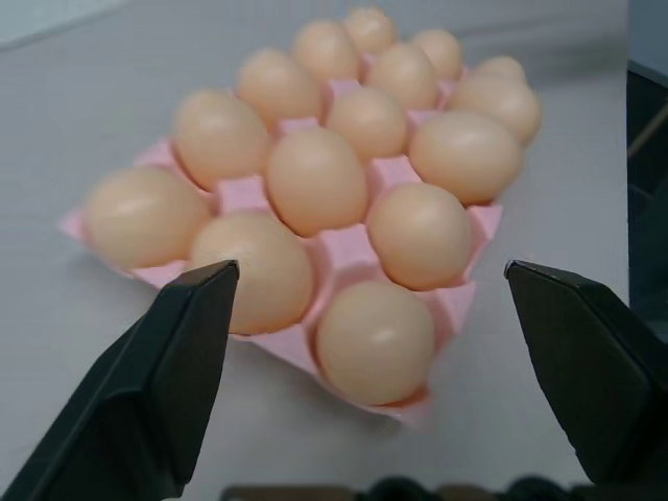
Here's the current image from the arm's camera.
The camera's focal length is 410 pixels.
As seen in the photo, which lies farther from the camera: the surface at column 330, row 230 or the surface at column 318, row 44? Reply in plain English.
Answer: Of the surface at column 330, row 230 and the surface at column 318, row 44, the one with the larger depth is the surface at column 318, row 44.
Depth ordering question: the surface at column 598, row 469 in front of the surface at column 514, row 153 relative to the camera?
Answer: yes
I want to know how far the surface at column 265, row 344 is from the camera. Roughly is fine. Reply in plain English.
Answer: The z-distance from the camera to the surface at column 265, row 344 is 118 millimeters.
What's the distance from my viewpoint to the surface at column 342, row 148? Roughly is fine. Reply in plain English.
Answer: Relative to the camera, the surface at column 342, row 148 sits at a depth of 153 millimeters.
Compute the depth of the surface at column 73, row 281 in camera coordinates. Roughly is fine. Reply in plain English.
Answer: The surface at column 73, row 281 has a depth from the camera of 150 millimeters.
The surface at column 342, row 148 and the surface at column 318, row 44: distance? Roughly is fine. Reply in plain English.
Answer: The distance of the surface at column 342, row 148 from the surface at column 318, row 44 is about 87 millimeters.
